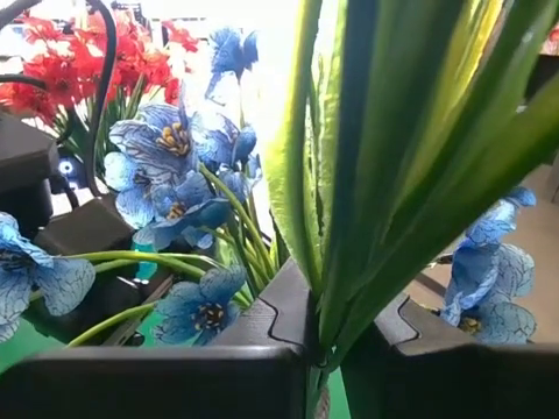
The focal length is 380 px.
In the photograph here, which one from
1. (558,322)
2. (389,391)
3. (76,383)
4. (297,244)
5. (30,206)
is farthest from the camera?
(558,322)

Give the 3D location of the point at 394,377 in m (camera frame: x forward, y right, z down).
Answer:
(0.057, 0.018, 0.026)

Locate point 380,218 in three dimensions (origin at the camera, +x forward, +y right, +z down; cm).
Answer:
(6.5, 1.8, 0.1)

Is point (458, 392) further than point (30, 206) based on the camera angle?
No

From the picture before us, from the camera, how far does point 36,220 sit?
0.24 metres

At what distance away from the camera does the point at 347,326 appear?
7.5 cm

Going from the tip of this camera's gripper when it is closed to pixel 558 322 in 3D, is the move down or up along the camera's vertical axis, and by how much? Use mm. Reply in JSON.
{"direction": "down", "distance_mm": 456}

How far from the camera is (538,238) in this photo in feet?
6.85

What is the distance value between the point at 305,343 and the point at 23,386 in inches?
1.60

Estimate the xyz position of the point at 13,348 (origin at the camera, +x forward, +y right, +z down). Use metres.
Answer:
(0.393, -0.272, 0.142)

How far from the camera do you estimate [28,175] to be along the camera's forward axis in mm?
225

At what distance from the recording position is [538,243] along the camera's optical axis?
6.698 feet

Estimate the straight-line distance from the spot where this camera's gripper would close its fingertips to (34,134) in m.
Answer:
0.22

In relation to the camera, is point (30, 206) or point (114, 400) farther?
point (30, 206)

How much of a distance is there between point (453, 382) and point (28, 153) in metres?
0.25

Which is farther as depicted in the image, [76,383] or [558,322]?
[558,322]

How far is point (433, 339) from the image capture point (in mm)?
59

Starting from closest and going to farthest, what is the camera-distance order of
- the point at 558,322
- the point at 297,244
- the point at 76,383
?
the point at 76,383, the point at 297,244, the point at 558,322

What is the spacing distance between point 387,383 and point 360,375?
0.049 feet

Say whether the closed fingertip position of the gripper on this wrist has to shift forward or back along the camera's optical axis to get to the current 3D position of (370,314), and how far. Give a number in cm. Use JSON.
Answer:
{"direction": "back", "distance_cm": 4.0}

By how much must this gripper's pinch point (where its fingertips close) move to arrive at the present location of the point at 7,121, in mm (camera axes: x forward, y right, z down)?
(133, -186, -73)

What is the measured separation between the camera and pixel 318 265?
7.9 cm

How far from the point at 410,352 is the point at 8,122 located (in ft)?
0.91

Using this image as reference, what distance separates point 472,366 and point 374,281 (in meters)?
0.03

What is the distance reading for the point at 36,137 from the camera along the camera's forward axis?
23.4 centimetres

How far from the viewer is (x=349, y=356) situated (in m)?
0.08

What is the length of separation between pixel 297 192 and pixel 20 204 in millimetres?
219
